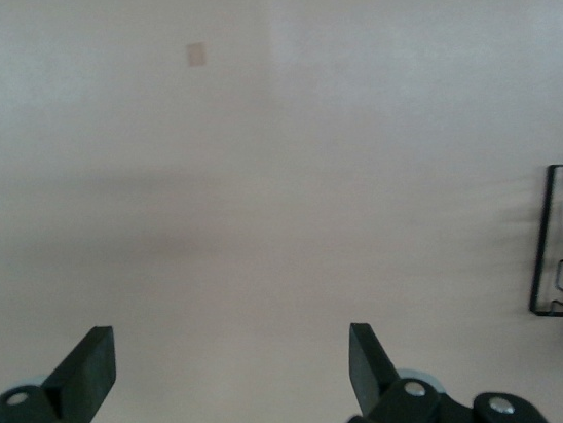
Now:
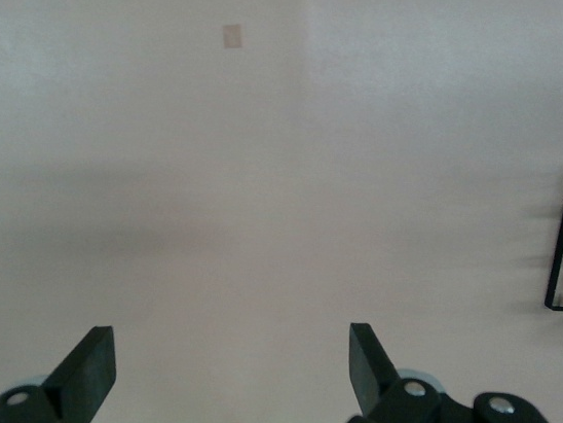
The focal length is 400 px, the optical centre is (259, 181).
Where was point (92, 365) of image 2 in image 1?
on the gripper
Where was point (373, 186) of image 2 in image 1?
[344, 195]
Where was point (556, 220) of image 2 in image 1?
[535, 224]
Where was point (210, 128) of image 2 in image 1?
[179, 144]
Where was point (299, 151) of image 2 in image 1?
[268, 163]
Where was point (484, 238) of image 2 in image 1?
[461, 243]
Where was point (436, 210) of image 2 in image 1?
[409, 217]
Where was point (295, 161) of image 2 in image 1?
[264, 173]
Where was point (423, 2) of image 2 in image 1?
[384, 11]
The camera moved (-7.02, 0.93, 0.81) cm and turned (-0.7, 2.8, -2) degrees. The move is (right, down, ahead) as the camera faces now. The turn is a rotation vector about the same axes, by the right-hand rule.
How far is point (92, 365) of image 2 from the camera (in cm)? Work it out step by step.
Match in image 1: it moves with the camera, so can't triangulate
Estimated depth ≈ 13.1 cm
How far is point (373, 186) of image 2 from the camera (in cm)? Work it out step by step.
Match in image 1: (344, 195)
Lens distortion: small
Corrected for the turn = (344, 195) rotated by (0.7, -2.8, 2) degrees = (323, 193)
Parallax in x = 323 - 373 = -50 px
Pixels from centre = 323 - 259 = 64 px
Depth = (focal length * move right - pixels from centre * move ahead) / parallax = (400 * (-7.02) - 64 * 0.81) / (-50) = (-2808 - 51.84) / (-50) = -2859.84 / (-50) = 57.2 cm
